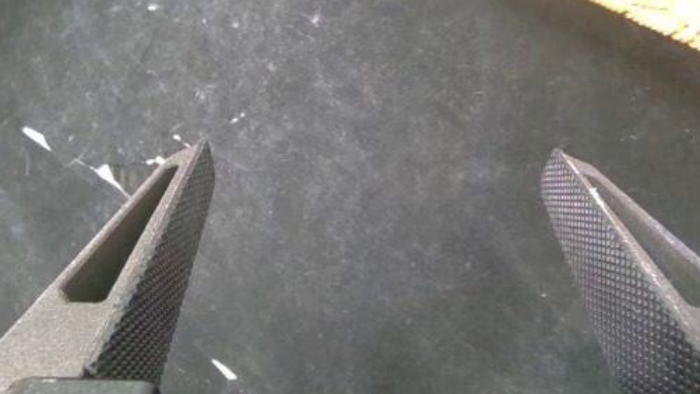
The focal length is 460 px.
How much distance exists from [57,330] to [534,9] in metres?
0.238

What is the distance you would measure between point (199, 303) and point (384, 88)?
0.167 metres

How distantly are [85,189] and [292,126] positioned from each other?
151mm

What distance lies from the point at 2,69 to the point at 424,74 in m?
0.306

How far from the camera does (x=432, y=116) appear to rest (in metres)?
0.238

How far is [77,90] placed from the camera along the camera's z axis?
0.992 feet

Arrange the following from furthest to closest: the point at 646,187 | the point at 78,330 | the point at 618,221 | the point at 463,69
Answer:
the point at 463,69, the point at 646,187, the point at 618,221, the point at 78,330

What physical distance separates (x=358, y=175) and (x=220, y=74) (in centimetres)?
10.7

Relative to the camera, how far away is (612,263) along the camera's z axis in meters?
0.094

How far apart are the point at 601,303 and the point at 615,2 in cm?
17.5

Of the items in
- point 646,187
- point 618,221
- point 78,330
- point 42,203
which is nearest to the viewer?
point 78,330

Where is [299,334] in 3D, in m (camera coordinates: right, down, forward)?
(-0.028, 0.076, 0.254)

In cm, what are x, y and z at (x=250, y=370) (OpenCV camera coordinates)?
(-5.7, 9.9, 26.1)

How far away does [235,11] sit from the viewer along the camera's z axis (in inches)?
10.70

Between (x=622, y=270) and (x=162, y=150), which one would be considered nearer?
(x=622, y=270)

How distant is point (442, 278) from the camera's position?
23.4 cm

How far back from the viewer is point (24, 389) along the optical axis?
0.063 meters

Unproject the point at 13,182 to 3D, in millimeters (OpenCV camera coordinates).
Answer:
(-238, -10, 314)

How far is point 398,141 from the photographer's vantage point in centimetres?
24.3

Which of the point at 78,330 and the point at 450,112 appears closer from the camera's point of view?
the point at 78,330

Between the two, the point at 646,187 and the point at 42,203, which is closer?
the point at 646,187

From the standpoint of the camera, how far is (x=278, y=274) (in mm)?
259

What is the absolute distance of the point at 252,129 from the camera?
266mm
